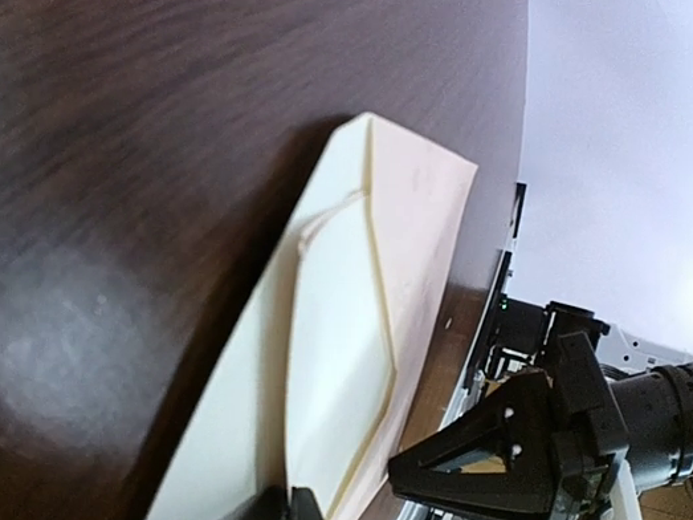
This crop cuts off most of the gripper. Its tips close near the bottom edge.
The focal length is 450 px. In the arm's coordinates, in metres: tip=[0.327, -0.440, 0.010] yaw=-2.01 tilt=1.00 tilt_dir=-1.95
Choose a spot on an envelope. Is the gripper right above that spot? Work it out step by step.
Envelope: at (309, 393)
Where the gripper would land: (274, 498)
Error right in the image: about 0.013 m
Error up in the image: about 0.024 m
Image right, in the arm's axes = (cos(yaw), sin(yaw)) = (cos(-2.01), sin(-2.01)) = (-0.425, -0.905)
Image up, in the arm's axes = (-sin(yaw), cos(yaw)) = (0.905, -0.425)
Move = error right * image right + error up * image up = 0.013 * (-0.425, -0.905) + 0.024 * (0.905, -0.425) = (0.016, -0.022) m
New position = tip + move = (0.327, -0.440) + (0.016, -0.022) = (0.343, -0.462) m
Distance to move = sqrt(0.016^2 + (-0.022)^2) = 0.027 m
Lined up (within 0.02 m)? 0.027 >= 0.02, so no
